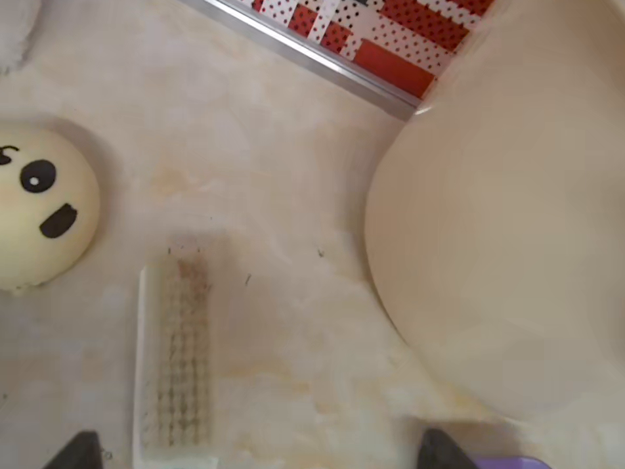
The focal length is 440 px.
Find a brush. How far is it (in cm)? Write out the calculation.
Pixel: (175, 395)
Edge pixels: (131, 424), (213, 422)
Apparent span = √((213 − 131)² + (424 − 422)²) = 82 px
Actual span ≈ 3.4 cm
Depth = focal length × actual span / apparent span = 440 × 3.4 / 82 = 18.2 cm
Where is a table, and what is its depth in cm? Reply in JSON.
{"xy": [233, 121], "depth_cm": 28.3}
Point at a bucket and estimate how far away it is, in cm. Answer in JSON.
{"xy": [539, 223], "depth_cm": 14.3}
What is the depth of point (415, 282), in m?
0.213
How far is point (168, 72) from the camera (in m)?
0.286
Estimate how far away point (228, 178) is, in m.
0.260
